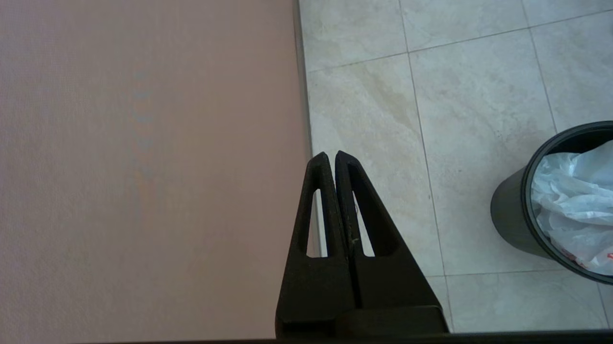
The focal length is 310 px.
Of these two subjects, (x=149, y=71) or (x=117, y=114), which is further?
(x=149, y=71)

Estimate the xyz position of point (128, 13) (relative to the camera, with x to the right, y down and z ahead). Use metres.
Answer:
(-0.166, -0.147, 0.287)

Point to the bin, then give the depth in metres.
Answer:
(515,225), 0.602 metres

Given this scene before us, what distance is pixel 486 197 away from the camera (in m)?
0.800

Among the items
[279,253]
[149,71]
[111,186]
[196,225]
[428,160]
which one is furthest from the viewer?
[428,160]

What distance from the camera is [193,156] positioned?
0.357 m

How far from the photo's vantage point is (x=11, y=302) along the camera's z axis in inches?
6.85

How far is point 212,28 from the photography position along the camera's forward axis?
0.438 meters

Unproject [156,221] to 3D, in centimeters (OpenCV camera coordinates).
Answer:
(-14.1, 4.7, 29.0)

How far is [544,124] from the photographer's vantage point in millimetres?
806

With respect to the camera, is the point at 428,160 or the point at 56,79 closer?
the point at 56,79

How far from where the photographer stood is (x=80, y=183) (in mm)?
222

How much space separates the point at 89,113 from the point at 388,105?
81.2 centimetres

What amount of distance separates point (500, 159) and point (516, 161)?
0.036 meters

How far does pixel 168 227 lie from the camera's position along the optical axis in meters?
0.304

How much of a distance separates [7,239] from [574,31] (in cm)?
119.4

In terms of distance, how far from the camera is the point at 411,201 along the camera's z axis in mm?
841

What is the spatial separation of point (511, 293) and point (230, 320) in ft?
2.255

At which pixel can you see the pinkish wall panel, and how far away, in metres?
[143, 167], 0.282 metres
